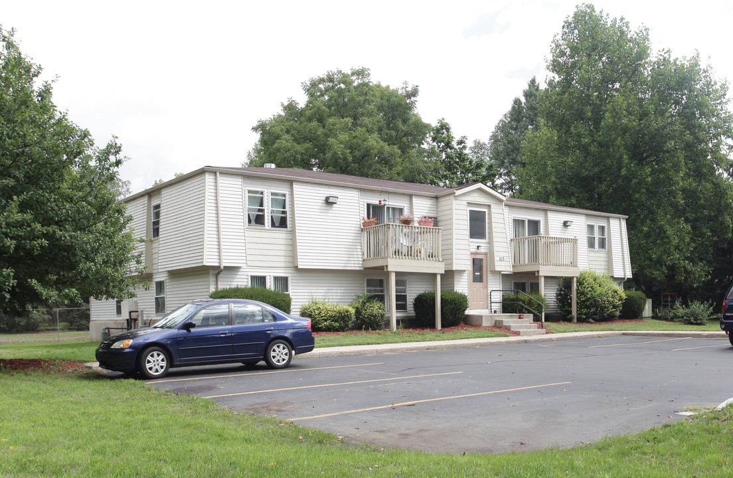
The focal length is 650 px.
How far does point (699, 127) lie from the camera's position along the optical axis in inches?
1484

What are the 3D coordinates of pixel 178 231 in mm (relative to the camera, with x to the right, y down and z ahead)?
(-6592, -268, 22812)

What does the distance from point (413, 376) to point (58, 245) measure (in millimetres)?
7677

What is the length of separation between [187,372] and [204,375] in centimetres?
81

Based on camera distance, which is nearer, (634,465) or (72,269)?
(634,465)

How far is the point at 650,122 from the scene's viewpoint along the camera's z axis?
122ft

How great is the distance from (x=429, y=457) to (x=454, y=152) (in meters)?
43.3

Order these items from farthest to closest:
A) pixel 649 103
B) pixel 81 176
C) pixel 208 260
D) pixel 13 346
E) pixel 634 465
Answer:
pixel 649 103 > pixel 13 346 > pixel 208 260 > pixel 81 176 > pixel 634 465

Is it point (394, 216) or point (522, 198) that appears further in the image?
point (522, 198)

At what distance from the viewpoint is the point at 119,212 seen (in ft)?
48.4

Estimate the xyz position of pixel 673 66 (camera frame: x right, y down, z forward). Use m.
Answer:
(18.29, -10.26, 38.66)

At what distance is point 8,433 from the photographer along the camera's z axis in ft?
22.0

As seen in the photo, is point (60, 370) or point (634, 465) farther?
point (60, 370)

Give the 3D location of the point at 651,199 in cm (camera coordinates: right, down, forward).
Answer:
(1690, -234, 3847)

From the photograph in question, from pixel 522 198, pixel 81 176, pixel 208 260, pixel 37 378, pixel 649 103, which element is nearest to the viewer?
pixel 37 378

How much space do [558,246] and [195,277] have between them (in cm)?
1593

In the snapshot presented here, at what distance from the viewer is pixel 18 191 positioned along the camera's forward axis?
42.8 ft

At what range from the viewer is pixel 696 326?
29031 mm

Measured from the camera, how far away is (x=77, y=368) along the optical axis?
13758 millimetres

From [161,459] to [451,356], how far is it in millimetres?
11858

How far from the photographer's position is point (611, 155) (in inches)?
1526

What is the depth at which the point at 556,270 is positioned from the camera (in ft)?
93.5

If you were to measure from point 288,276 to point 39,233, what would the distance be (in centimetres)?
1131
